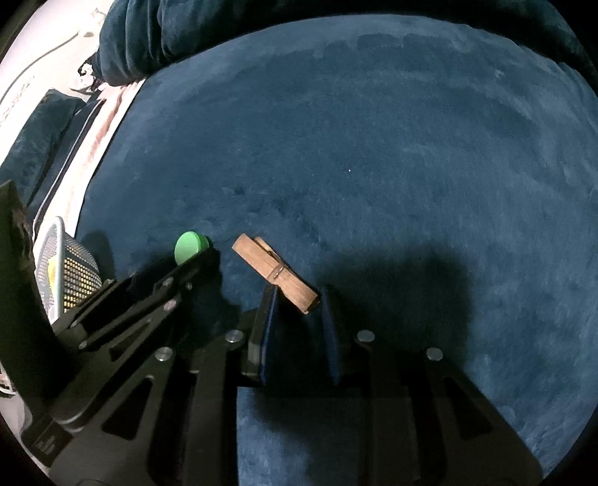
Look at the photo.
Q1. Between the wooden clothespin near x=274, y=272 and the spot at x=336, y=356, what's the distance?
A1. roughly 7.0 cm

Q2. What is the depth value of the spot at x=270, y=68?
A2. roughly 21.9 cm

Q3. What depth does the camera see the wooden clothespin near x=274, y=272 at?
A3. roughly 13.2 cm

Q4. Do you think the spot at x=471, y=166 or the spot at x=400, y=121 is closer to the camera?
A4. the spot at x=471, y=166

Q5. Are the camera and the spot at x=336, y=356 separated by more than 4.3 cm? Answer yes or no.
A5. yes

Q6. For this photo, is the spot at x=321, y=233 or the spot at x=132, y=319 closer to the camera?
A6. the spot at x=132, y=319

